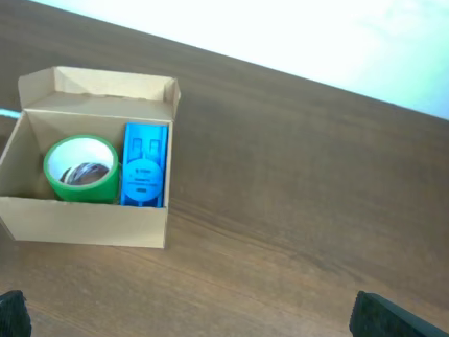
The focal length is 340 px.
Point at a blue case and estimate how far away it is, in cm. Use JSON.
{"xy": [146, 137], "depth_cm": 44.2}
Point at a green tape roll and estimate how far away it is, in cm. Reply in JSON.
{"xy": [78, 150], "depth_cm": 44.2}
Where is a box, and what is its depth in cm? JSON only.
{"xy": [76, 100], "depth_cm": 48.8}
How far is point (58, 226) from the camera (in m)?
0.402
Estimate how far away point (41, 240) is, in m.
0.432
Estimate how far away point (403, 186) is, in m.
0.561
